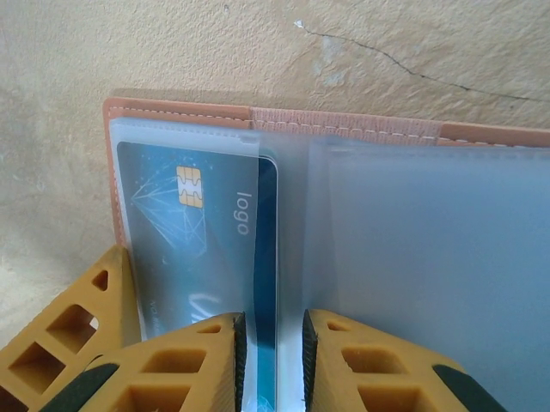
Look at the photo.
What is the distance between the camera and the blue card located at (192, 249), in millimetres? 100 mm
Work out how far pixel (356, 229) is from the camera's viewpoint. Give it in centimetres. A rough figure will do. 8 cm
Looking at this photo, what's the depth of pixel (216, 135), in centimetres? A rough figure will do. 8 cm
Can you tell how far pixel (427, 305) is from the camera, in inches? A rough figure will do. 3 in
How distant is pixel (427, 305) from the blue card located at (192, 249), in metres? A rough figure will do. 0.06 m
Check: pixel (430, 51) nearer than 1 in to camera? No
